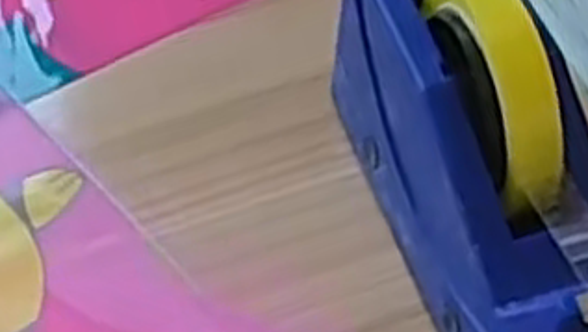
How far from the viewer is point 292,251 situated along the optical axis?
0.56 m

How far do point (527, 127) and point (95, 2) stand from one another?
25.7 centimetres

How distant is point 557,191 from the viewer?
478mm

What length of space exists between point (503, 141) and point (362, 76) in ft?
0.29

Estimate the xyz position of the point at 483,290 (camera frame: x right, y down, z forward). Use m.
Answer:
(0.070, 0.046, 0.480)

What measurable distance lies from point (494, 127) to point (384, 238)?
0.10 metres

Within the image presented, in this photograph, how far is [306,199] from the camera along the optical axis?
58.7 cm

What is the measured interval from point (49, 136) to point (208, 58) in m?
0.09

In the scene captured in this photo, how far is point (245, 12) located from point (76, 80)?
93 millimetres

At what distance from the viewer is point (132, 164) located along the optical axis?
594 mm

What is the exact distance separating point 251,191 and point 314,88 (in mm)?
70

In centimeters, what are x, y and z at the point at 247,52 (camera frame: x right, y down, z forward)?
(-2.3, -5.6, 64.2)

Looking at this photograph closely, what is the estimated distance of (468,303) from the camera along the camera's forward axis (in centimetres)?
49.0

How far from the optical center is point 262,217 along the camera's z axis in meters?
0.58

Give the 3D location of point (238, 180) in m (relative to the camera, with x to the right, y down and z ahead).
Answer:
(-0.025, 0.007, 0.595)

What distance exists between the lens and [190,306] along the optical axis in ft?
1.79

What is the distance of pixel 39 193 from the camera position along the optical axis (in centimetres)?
58.2

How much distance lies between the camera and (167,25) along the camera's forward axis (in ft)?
2.11
